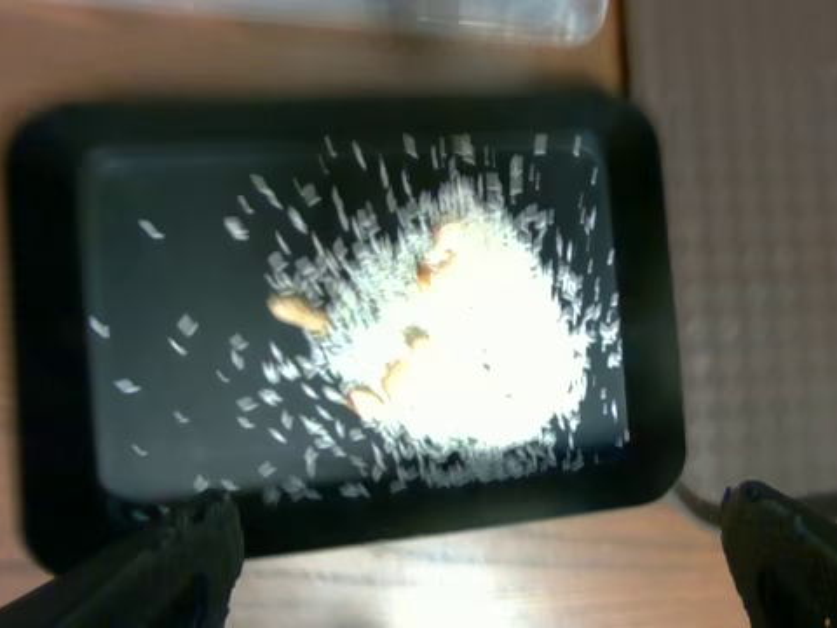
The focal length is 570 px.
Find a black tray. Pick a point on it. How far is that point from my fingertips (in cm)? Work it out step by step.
Where the fingertips would meet: pixel (470, 516), depth ~ 9.5 cm
Black tray: pixel (114, 163), depth ~ 25.3 cm
Forward = object depth - fingertip depth = 25.3 - 9.5 = 15.8 cm
Right of the fingertips ~ -16.3 cm
Down from the fingertips ~ -10.3 cm
Distance = sqrt(forward**2 + right**2 + down**2) = sqrt(15.8**2 + (-16.3)**2 + (-10.3)**2) = 24.9 cm
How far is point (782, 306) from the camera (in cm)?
30.5
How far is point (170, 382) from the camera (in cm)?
25.5
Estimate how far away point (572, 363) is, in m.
0.28
